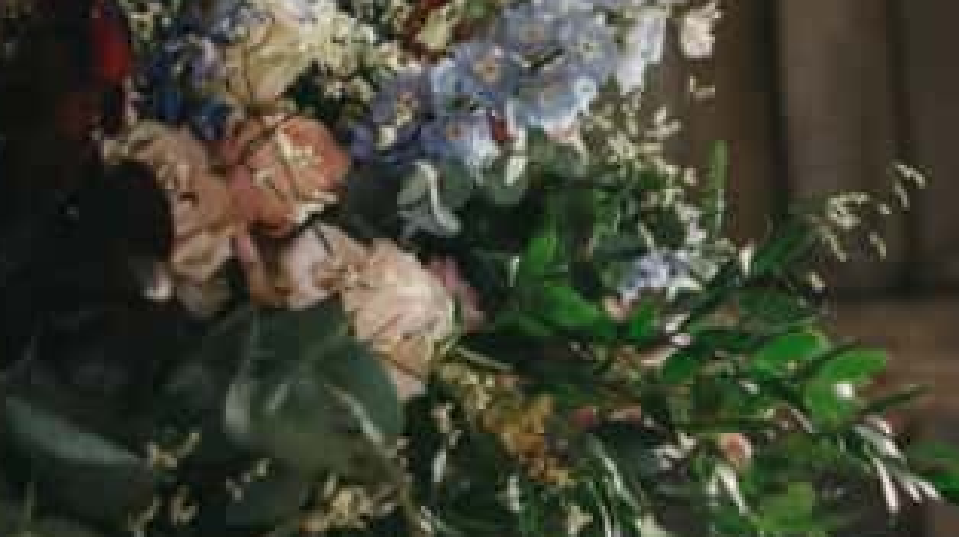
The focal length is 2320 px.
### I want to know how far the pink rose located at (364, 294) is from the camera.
Approx. 781 mm

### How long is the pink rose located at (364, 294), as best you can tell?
Approx. 69 mm

